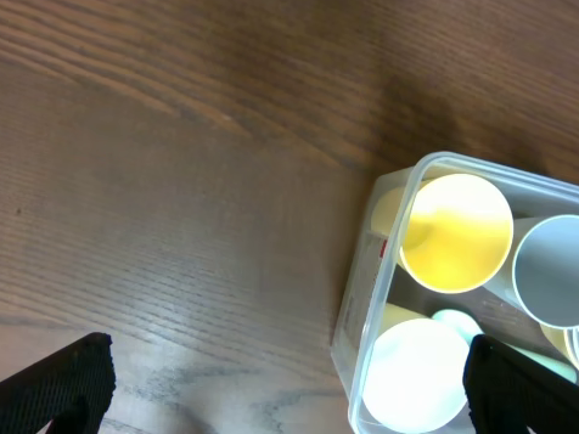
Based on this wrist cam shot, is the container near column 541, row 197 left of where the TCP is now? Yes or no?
No.

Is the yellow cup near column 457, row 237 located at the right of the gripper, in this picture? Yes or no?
Yes.

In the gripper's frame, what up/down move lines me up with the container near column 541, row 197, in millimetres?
30 down

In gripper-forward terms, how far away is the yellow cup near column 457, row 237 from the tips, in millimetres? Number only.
184

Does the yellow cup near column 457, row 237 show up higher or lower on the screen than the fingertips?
Higher.

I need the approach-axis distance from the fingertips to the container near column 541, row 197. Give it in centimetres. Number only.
16.6

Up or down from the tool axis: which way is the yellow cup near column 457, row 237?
down

